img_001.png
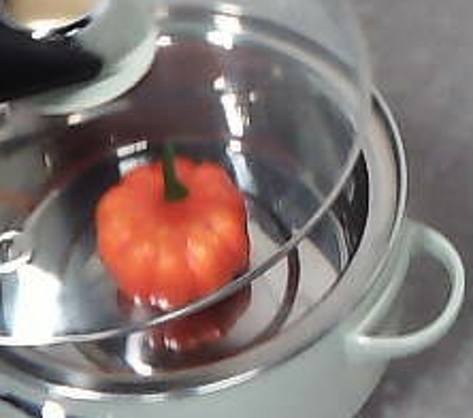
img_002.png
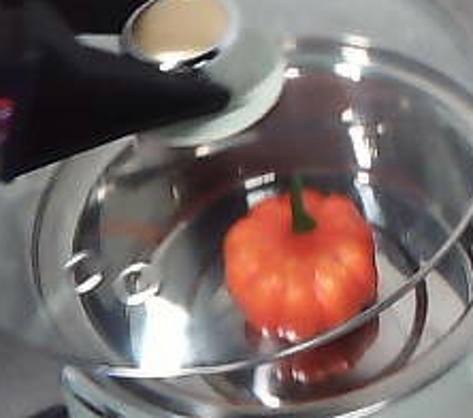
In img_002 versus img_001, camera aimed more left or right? left
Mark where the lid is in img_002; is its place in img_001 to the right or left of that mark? left
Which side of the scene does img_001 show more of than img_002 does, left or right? right
